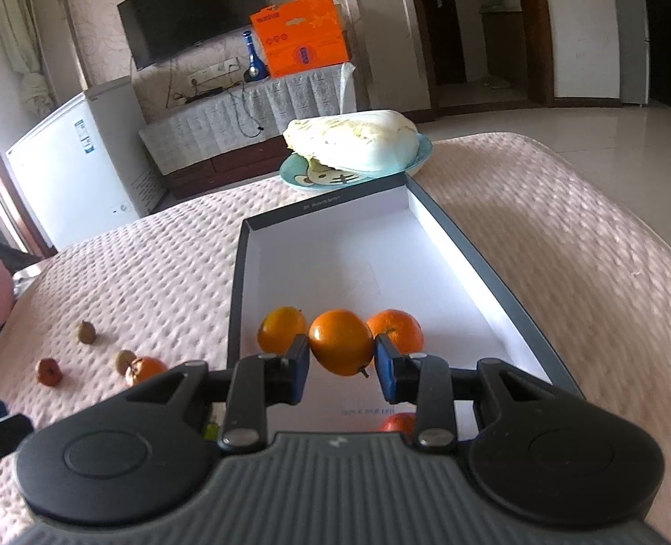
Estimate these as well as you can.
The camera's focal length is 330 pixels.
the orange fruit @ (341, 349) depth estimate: 131 mm
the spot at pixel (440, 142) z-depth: 473 mm
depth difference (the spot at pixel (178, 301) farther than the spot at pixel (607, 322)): 139 mm
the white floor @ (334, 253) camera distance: 312 mm
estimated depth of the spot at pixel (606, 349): 166 mm
